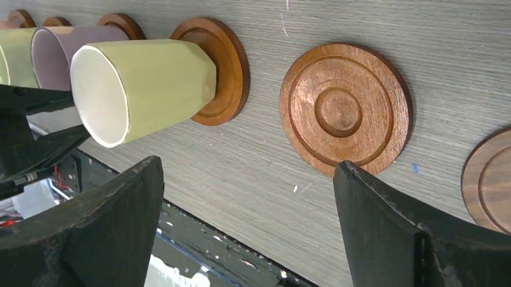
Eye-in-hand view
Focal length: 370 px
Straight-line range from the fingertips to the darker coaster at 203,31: 236 millimeters.
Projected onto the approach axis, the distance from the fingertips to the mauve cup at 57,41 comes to 242 millimeters.
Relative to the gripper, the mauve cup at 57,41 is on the left.
